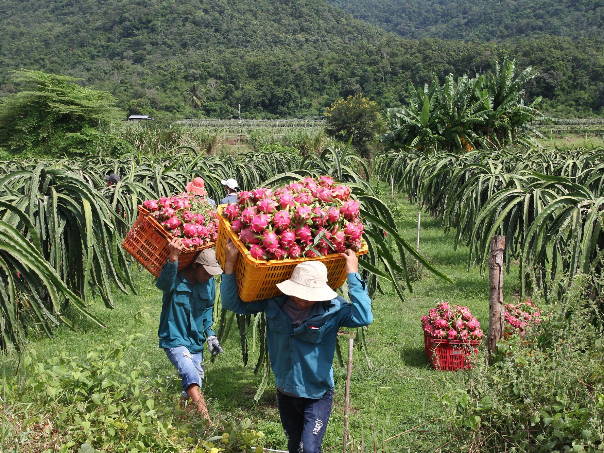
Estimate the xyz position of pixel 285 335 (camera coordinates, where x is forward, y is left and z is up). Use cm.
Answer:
(283, 9, -58)

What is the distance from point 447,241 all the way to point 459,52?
48673 millimetres

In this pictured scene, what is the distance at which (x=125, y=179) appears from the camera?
6325mm

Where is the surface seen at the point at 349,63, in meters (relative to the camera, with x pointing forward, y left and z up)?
(64.99, -5.80, 19.81)

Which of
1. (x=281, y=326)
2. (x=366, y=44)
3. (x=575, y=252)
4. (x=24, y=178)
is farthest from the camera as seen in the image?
(x=366, y=44)

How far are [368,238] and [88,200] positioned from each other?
91.8 inches

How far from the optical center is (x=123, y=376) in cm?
277

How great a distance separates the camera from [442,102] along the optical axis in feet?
59.1

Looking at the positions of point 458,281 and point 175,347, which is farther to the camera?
point 458,281

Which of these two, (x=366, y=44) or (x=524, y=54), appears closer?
(x=524, y=54)

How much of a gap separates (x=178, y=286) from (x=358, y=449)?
1.57 meters

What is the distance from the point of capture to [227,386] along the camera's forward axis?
4615mm

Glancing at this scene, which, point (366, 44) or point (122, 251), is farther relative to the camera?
point (366, 44)

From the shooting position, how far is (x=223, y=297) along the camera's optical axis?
2852 mm

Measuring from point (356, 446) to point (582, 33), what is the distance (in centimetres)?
8718

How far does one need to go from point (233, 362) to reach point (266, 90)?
63983 millimetres

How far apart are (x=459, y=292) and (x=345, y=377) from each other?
3.37 m

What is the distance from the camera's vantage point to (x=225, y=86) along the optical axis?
6822 centimetres

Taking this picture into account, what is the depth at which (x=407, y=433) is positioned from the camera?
325 cm

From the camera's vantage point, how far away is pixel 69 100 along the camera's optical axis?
74.9ft

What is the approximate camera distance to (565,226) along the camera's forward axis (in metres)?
4.39

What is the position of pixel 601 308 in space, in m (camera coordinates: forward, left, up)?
(3.93, -2.19, -0.60)

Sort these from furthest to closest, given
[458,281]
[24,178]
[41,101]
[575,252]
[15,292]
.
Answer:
[41,101] → [458,281] → [24,178] → [575,252] → [15,292]
